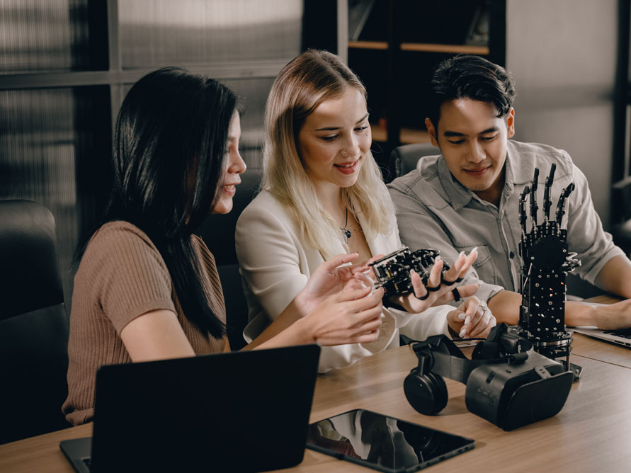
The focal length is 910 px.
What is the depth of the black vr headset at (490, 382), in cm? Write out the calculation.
Edge pixels: (411, 346), (574, 378)
Physical size ≈ 26.6 cm
Apparent size = √((574 − 411)² + (378 − 346)²) = 166 px
Distance from the camera = focal length × physical size ÷ apparent size = 910 × 26.6 ÷ 166 = 145.8 cm
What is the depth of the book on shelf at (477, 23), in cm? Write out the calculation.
Edge pixels: (480, 5), (478, 46)
Physical size ≈ 20.9 cm
Apparent size = √((480 − 478)² + (46 − 5)²) = 41 px
Distance from the camera = focal length × physical size ÷ apparent size = 910 × 20.9 ÷ 41 = 463.9 cm
